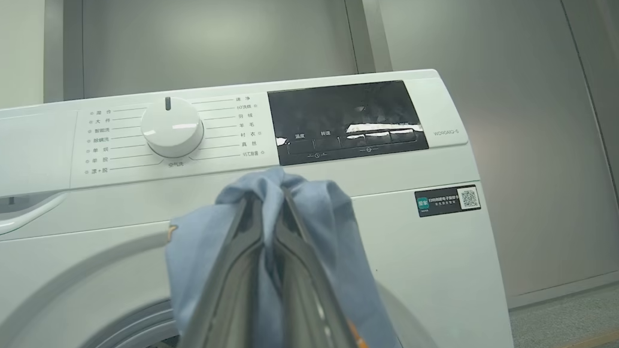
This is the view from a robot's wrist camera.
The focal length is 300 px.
(1) What is the maximum extent of the control panel?
Solution: 15.8 cm.
